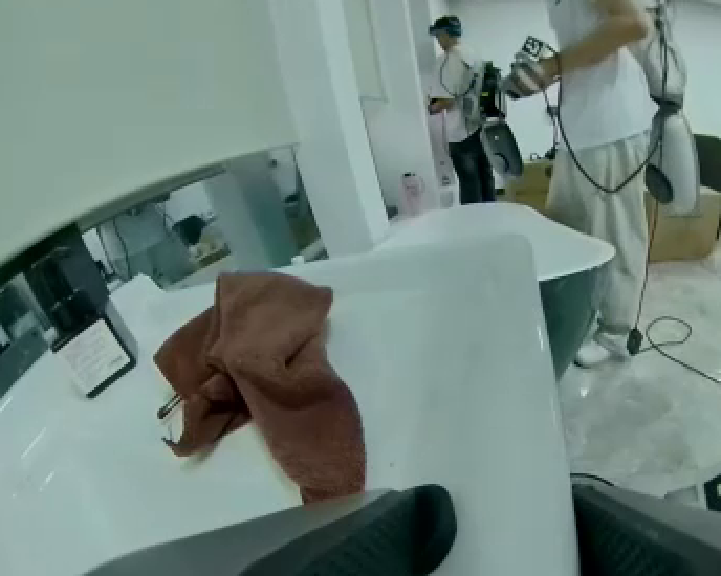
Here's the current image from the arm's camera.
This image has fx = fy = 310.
Q1. does pixel <386, 86> exceed 3.3 m in distance from the camera
Yes or no?
A1. No

Q2. What's the distance between pixel <455, 59> and pixel <386, 86>? Measure in m. Use a full sentence.
A2. The distance from pixel <455, 59> to pixel <386, 86> is 0.492 m.

Q3. Need the farther of pixel <464, 149> and pixel <283, 91> from the camera. Use a full sentence.
A3. Looking at pixel <464, 149> and pixel <283, 91>, the one further back is pixel <464, 149>.

Q4. distance camera pixel <575, 440>
Measure in m. Use a full sentence.
A4. The distance between the lens and pixel <575, 440> is 0.749 m.

